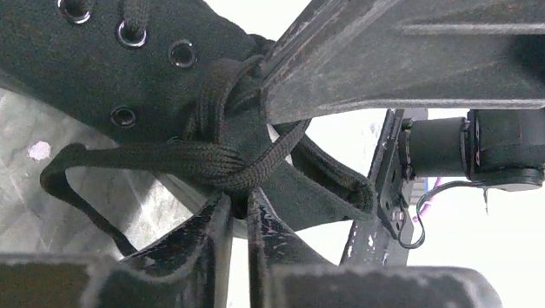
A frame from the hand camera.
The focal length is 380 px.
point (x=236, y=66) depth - 10.4 centimetres
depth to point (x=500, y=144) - 33.2 centimetres
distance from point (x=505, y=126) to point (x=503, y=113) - 1.3 centimetres
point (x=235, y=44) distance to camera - 11.8 centimetres
